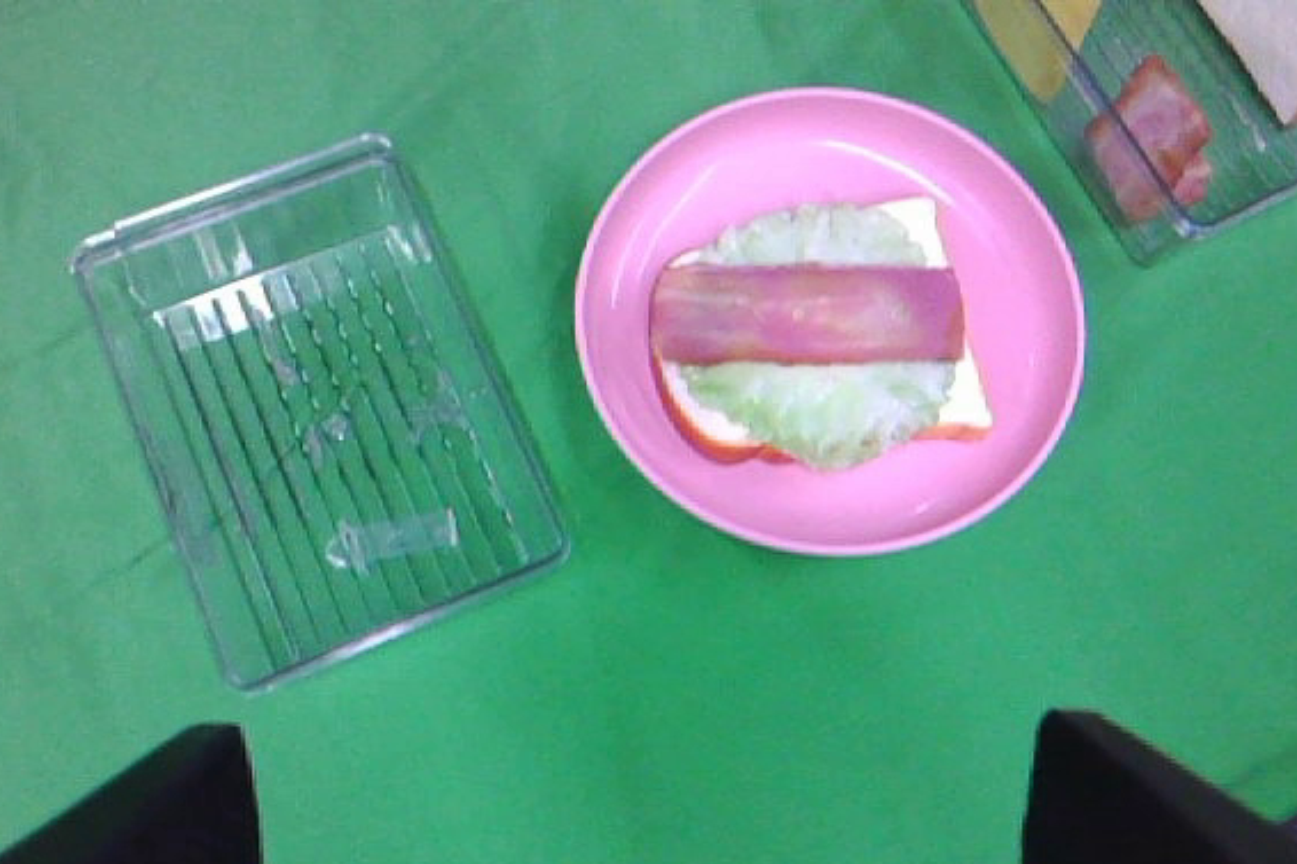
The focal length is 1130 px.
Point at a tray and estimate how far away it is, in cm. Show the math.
Position in the image: (351, 482)
Edge pixels: (236, 182), (404, 628)
Size in pixels = √((404 − 236)² + (628 − 182)²) = 477 px
Physical size ≈ 19.0 cm
Distance = focal length × physical size ÷ size in pixels = 1130 × 19.0 ÷ 477 = 45.0 cm
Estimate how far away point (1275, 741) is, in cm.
46.2
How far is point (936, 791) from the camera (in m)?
0.45
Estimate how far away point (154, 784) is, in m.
0.10
